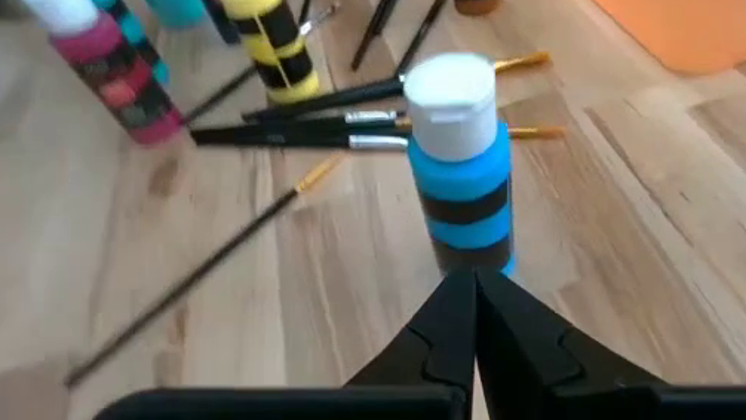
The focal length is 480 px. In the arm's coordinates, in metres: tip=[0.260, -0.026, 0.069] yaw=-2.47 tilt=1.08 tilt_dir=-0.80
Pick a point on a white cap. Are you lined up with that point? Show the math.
White cap: at (451, 82)
Going straight down, the gripper lands at: (504, 408)
Offset right in the image: about -0.004 m
Offset up in the image: about 0.057 m
Image right, in the arm's axes = (cos(yaw), sin(yaw)) = (cos(-2.47), sin(-2.47)) = (-0.783, -0.622)
Image up, in the arm's axes = (-sin(yaw), cos(yaw)) = (0.622, -0.783)
Move = offset right * image right + offset up * image up = -0.004 * (-0.783, -0.622) + 0.057 * (0.622, -0.783) = (0.039, -0.042) m
Target = tip + move = (0.260, -0.026) + (0.039, -0.042) = (0.299, -0.068) m
Length of the move = sqrt(0.039^2 + (-0.042)^2) = 0.057 m
Lined up (within 0.02 m)? 0.057 >= 0.02, so no
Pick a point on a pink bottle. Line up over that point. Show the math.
Pink bottle: at (89, 42)
Going straight down, the gripper lands at: (504, 408)
Offset right in the image: about -0.200 m
Offset up in the image: about 0.171 m
Image right, in the arm's axes = (cos(yaw), sin(yaw)) = (cos(-2.47), sin(-2.47)) = (-0.783, -0.622)
Image up, in the arm's axes = (-sin(yaw), cos(yaw)) = (0.622, -0.783)
Move = offset right * image right + offset up * image up = -0.200 * (-0.783, -0.622) + 0.171 * (0.622, -0.783) = (0.263, -0.009) m
Target = tip + move = (0.260, -0.026) + (0.263, -0.009) = (0.523, -0.035) m
Length of the move = sqrt(0.263^2 + (-0.009)^2) = 0.263 m
Already lined up (within 0.02 m)? 0.263 >= 0.02, so no
